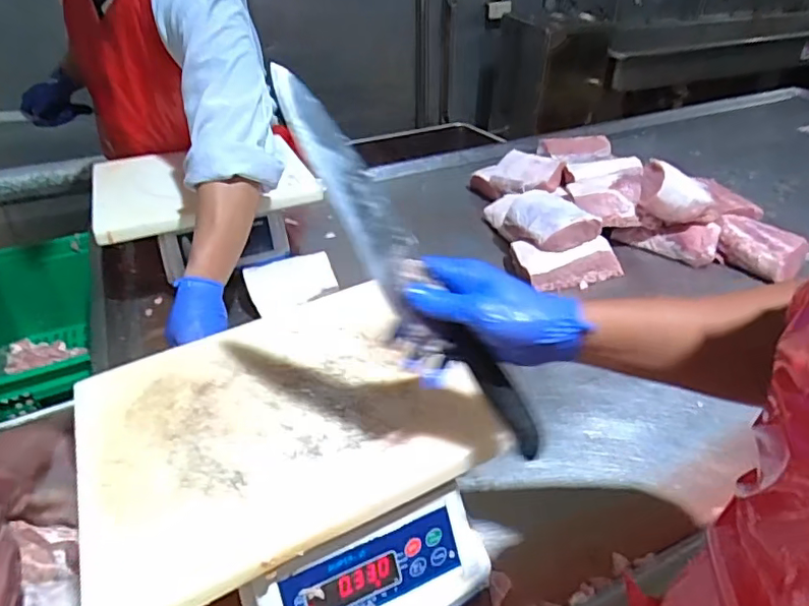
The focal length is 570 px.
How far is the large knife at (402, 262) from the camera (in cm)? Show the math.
Edges: (270, 73), (532, 460)
Actual size parallel to the image plane ~ 37.3 cm
Size in pixels = sqrt((532 - 270)**2 + (460 - 73)**2) = 467 px
Depth = focal length * actual size / size in pixels = 570 * 37.3 / 467 = 45.5 cm
